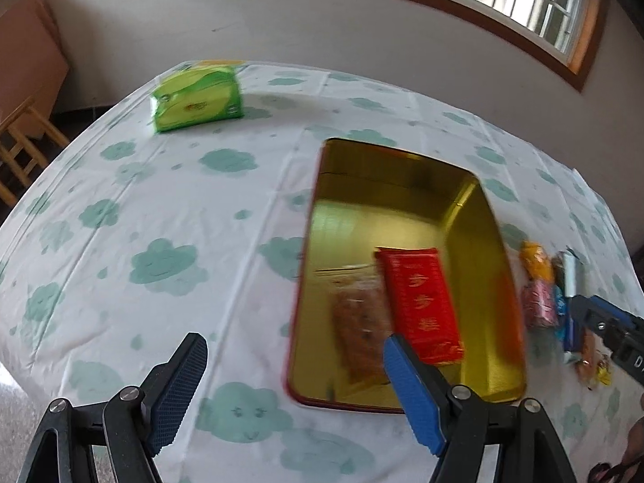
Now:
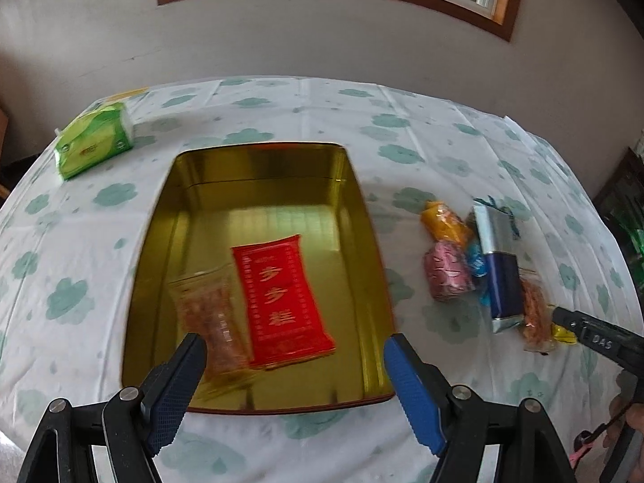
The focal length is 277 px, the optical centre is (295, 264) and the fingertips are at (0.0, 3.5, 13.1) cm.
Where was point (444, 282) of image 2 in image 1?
[538, 315]
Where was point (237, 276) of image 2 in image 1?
[385, 277]
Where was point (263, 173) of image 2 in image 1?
[400, 180]
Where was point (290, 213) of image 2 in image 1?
[416, 224]
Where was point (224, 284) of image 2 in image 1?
[378, 283]
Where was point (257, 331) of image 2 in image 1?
[409, 334]
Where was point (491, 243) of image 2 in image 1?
[574, 289]
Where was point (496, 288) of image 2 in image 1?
[572, 327]
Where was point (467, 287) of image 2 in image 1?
[554, 322]
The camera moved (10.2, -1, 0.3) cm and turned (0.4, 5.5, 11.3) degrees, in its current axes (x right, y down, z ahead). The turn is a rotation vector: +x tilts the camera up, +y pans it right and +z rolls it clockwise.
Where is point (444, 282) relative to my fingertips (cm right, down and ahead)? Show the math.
Match in image 1: (538, 315)
Lens distortion: too large to triangulate
Estimated depth: about 21.2 cm
Right of the camera: about 12.7 cm
Down from the camera: about 1.6 cm
Offset = (right, down, depth) - fingertips = (12.7, 1.6, 21.2) - (0.0, 3.5, 13.1) = (12.7, -1.9, 8.1) cm
Is that point where the fingertips would close? no
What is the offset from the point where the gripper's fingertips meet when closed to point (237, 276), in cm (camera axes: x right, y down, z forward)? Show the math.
Match in image 1: (385, 277)
Lens distortion: small
Without the rotation = (385, 277) rotated by (-0.4, -5.5, -11.3) degrees = (358, 264)
Disparity in x = 358 - 237 = 121 px
Pixels from centre = 358 - 295 = 63 px
Depth = (focal length * move right - pixels from centre * move ahead) / disparity = (277 * 10.2 - 63 * 0.3) / 121 = (2825.4 - 18.9) / 121 = 2806.5 / 121 = 23.2 cm
Right of the camera = (x - centre x) * depth / focal length = (237 - 295) * 23.2 / 277 = -4.9 cm
Down from the camera = (y - centre y) * depth / focal length = (276 - 264) * 23.2 / 277 = 1.0 cm
Offset = (right, down, depth) - fingertips = (-4.9, 1.0, 23.2) - (0.0, 3.5, 13.1) = (-4.9, -2.5, 10.1) cm
Is that point where the fingertips would close? no
